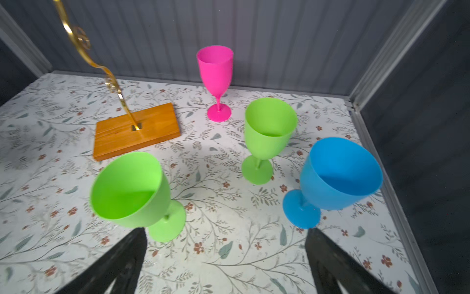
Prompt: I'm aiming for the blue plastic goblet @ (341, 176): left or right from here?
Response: right

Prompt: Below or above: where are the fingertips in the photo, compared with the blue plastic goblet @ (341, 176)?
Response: Below

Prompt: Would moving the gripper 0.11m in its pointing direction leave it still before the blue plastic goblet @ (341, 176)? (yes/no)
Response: Yes

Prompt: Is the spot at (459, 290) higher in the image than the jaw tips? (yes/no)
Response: No

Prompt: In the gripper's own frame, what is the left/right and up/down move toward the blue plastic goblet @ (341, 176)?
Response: 0.185m right and 0.072m down

